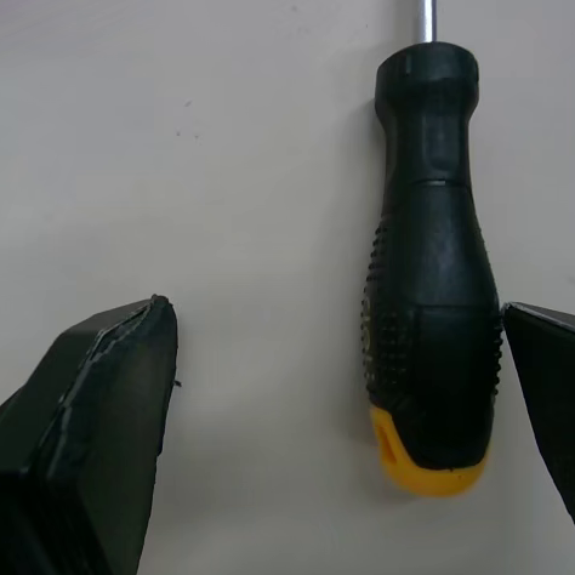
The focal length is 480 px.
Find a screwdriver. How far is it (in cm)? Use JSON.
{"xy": [432, 318], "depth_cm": 8.6}
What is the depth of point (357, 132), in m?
0.109
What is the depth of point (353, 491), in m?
0.099
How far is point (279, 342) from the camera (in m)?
0.102
